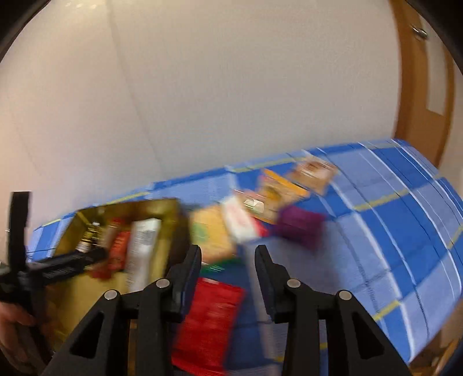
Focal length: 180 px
Question: How wide is the purple packet at column 299, row 226, so I know how far to open the claw? I need it in mm. Return JSON.
Answer: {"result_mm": 40}

Question: Tell me which of the purple packet at column 299, row 226 and the red packet at column 211, row 321 is more distant from the lens. Return JSON.
Answer: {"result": "purple packet"}

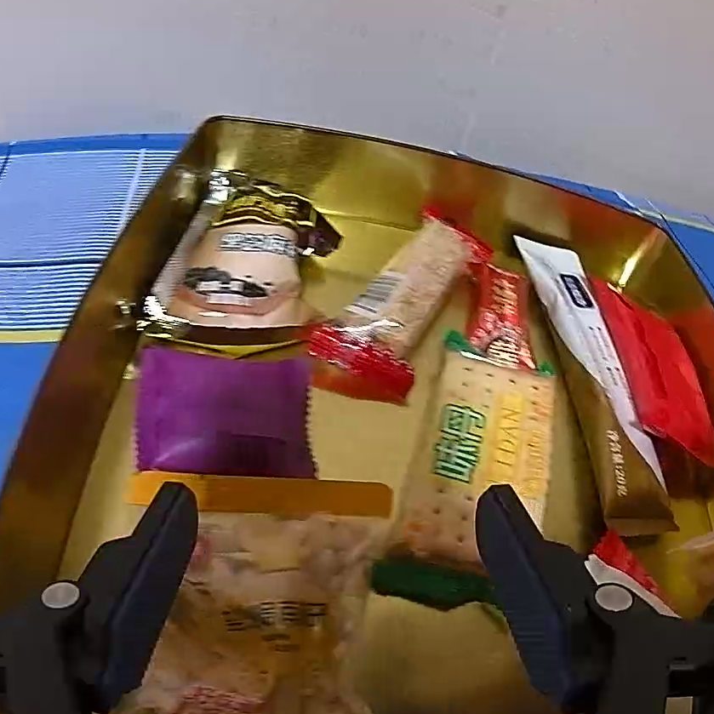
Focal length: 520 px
Question: Tell me which of the red pack at column 664, row 388 and the purple pack at column 219, row 409 is more distant from the lens. Return JSON.
Answer: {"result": "red pack"}

